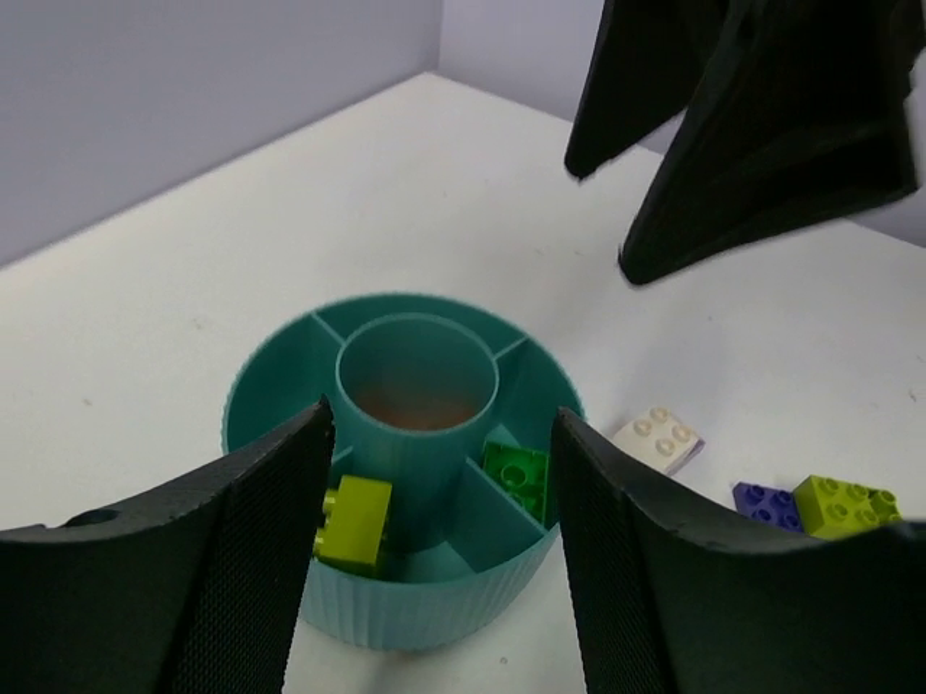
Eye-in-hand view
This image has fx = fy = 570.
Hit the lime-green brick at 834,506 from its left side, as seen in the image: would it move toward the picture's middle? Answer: No
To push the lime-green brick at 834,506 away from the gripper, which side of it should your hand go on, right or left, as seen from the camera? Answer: Left
